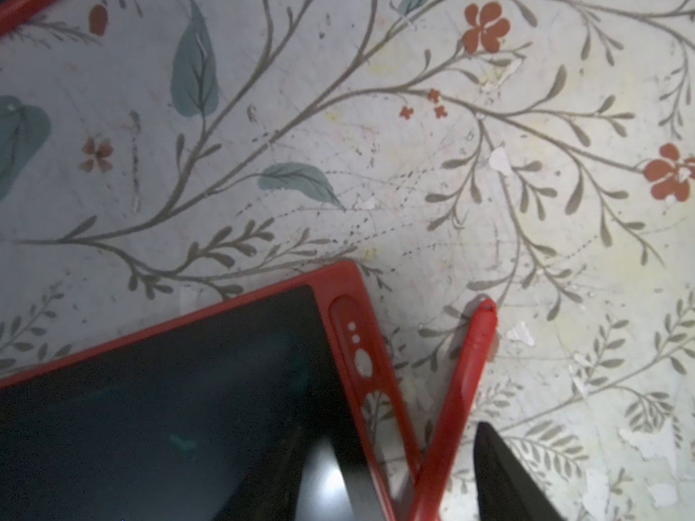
Does the surface at x=603, y=519 sit beyond the 7 cm mark from the camera? (Y/N) Answer: Y
Depth estimate for the surface at x=187, y=457, please. Measure in centimeters. Number only. Answer: 11.2
What depth would a depth sensor at the camera report for the surface at x=234, y=95, in centimeters? Number only. Answer: 10.5
does the surface at x=173, y=48 exceed 5 cm in distance from the camera
(Y/N) Answer: Y
How far back from the lens is the surface at x=326, y=259, in centimeters? Number only. Answer: 10.7
From where this photo was taken, how far away is the surface at x=194, y=445, in centimeters? Number only. Answer: 11.1
Where along the depth axis is the surface at x=654, y=497, counting from the camera, in centimeters? Number only. Answer: 10.4
If you measured straight from the surface at x=654, y=497 to the surface at x=603, y=519 with a ruler, what would you get, in centimeters? Number only. Answer: 1.9
